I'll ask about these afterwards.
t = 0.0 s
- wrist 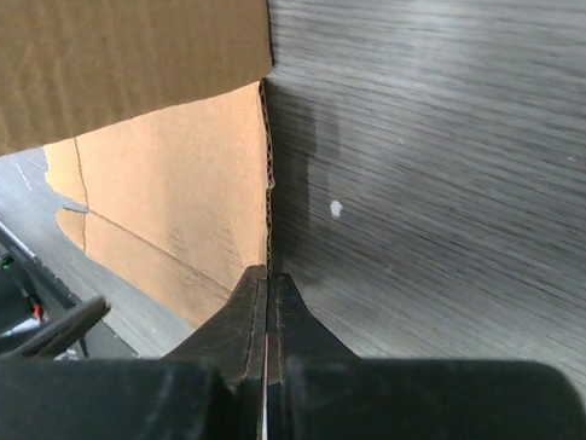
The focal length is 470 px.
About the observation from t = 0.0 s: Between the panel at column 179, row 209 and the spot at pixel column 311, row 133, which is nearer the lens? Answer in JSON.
{"answer": "spot at pixel column 311, row 133"}
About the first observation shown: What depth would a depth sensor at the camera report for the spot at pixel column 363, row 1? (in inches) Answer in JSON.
{"answer_in": 3.9}
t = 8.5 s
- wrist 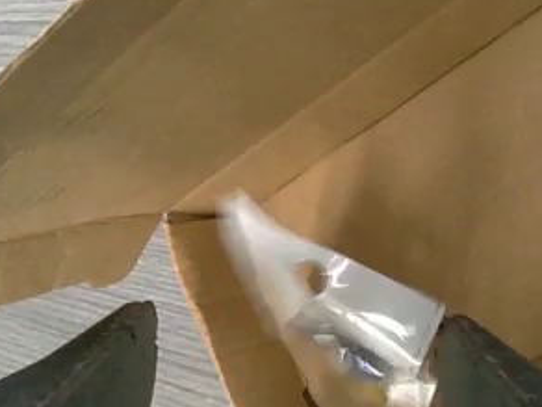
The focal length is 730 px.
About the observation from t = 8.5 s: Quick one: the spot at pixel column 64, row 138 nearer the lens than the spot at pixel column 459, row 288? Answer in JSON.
{"answer": true}
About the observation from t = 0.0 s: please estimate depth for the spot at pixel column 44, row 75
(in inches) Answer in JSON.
{"answer_in": 3.3}
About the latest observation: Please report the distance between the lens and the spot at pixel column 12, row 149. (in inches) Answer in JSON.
{"answer_in": 4.7}
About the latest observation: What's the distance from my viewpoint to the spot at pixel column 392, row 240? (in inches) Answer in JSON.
{"answer_in": 7.8}
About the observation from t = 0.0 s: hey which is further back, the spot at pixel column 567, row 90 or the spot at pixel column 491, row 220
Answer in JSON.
{"answer": "spot at pixel column 491, row 220"}
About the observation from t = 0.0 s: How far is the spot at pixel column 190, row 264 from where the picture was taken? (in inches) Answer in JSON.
{"answer_in": 7.5}
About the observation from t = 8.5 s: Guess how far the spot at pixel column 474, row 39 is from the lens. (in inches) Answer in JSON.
{"answer_in": 7.0}
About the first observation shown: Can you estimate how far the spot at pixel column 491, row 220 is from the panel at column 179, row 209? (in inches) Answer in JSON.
{"answer_in": 4.6}
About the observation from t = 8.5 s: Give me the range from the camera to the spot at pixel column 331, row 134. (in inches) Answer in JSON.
{"answer_in": 7.9}
